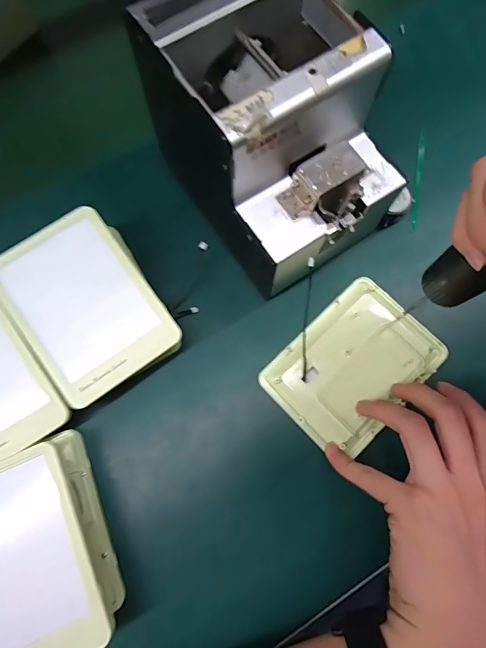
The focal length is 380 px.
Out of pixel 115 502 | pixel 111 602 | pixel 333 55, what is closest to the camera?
pixel 333 55

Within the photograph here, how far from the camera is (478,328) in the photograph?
1.114 ft

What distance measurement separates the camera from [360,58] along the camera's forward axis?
0.774 feet

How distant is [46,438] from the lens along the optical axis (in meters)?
0.29

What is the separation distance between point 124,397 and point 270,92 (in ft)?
0.83

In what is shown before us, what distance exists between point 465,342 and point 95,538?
0.35 metres

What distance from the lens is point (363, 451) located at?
304mm

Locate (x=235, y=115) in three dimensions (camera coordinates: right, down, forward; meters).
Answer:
(-0.005, -0.122, 0.224)

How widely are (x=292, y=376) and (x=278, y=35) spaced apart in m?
0.26

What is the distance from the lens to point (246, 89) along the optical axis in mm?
277

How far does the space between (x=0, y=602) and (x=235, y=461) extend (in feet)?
0.63

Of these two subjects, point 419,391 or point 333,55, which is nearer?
point 333,55

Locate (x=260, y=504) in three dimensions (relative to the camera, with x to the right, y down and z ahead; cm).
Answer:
(1.4, 14.3, 30.3)

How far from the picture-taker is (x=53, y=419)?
0.937 ft

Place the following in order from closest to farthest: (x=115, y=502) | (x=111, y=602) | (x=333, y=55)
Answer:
(x=333, y=55), (x=111, y=602), (x=115, y=502)

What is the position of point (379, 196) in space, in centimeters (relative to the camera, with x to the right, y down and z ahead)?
(10.2, -9.5, 28.8)

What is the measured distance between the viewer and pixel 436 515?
226 millimetres

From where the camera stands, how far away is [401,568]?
0.748 ft

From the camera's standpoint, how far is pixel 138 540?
0.30 metres

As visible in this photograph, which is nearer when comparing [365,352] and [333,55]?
[333,55]

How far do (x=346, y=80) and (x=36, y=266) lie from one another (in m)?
0.27

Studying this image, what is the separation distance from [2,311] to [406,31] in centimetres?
50.3

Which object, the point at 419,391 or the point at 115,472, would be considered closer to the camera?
the point at 419,391
